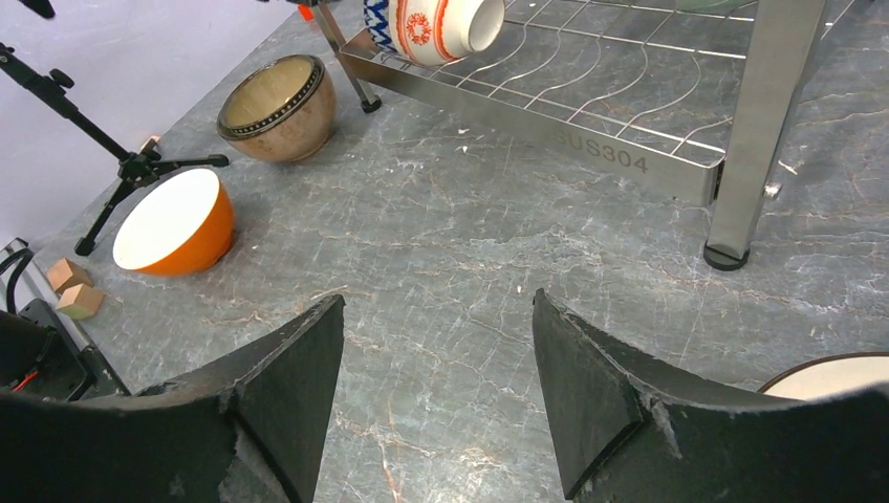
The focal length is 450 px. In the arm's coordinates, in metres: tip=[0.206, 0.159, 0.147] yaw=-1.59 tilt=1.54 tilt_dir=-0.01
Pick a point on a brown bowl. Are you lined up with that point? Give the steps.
Brown bowl: pixel (273, 115)
Spot straight below the gripper: (527, 425)
Error right in the image ≈ -0.196 m
Error up in the image ≈ 0.286 m
Image right, in the arm's axes = (cos(yaw), sin(yaw)) = (cos(-1.59), sin(-1.59)) = (-0.019, -1.000)
Image up, in the arm's axes = (-sin(yaw), cos(yaw)) = (1.000, -0.019)
Move = error right * image right + error up * image up = -0.196 * (-0.019, -1.000) + 0.286 * (1.000, -0.019) = (0.290, 0.191) m
Goal = tip + move = (0.206, 0.159) + (0.290, 0.191) = (0.496, 0.350) m
Distance to move = sqrt(0.290^2 + 0.191^2) = 0.347 m
Lined up (within 0.02 m)? 0.347 >= 0.02, so no
